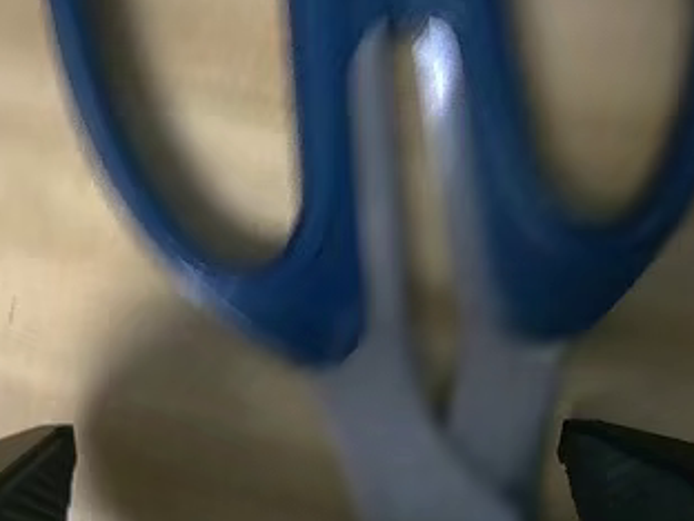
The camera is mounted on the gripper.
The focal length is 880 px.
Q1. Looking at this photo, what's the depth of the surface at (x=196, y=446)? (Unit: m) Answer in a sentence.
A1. The depth is 0.101 m.

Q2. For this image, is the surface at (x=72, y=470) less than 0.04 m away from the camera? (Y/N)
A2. N

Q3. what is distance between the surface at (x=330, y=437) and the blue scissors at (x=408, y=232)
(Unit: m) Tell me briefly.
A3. About 0.025 m.

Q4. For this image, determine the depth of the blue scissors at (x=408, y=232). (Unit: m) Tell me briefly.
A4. 0.103 m, roughly.

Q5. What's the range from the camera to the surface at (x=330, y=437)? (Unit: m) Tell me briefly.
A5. 0.101 m or so.

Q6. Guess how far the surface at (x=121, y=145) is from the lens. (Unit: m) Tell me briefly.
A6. Roughly 0.102 m from the viewpoint.

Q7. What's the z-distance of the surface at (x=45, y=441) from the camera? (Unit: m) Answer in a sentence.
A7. I'd estimate 0.091 m.

